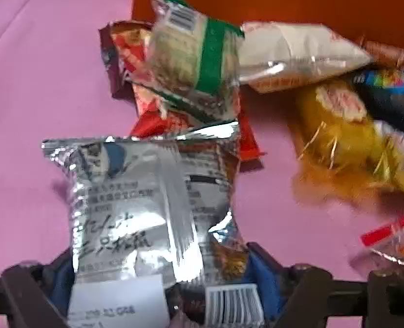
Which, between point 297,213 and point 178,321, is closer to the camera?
point 178,321

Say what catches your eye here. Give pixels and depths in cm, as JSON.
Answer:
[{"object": "red packet", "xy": [158, 124], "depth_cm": 19.3}, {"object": "green-striped bag", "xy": [192, 56], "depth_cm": 19.1}, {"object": "silver foil snack pack", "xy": [143, 207], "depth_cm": 12.6}, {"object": "pale white pouch", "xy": [295, 51], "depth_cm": 22.3}]

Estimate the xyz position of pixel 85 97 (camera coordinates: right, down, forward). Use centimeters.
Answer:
(-7.8, -4.5, 23.6)

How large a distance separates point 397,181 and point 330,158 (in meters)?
0.046

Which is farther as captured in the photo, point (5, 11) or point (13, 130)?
point (5, 11)

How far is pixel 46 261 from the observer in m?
0.156

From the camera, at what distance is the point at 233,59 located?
0.676ft

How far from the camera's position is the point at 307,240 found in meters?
0.198

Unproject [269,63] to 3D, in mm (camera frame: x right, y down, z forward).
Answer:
(42, -63, 220)

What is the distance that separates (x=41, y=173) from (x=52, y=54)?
0.397 feet

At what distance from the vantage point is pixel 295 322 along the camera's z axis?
0.242 feet

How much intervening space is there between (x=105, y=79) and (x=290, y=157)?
142mm

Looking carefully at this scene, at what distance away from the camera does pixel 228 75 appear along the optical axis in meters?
0.201

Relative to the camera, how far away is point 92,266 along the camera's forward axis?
0.366 feet

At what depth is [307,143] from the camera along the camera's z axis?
0.777ft

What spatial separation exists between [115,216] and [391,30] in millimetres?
303

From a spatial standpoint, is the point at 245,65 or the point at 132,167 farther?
the point at 245,65

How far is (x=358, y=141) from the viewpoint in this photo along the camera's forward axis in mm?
210
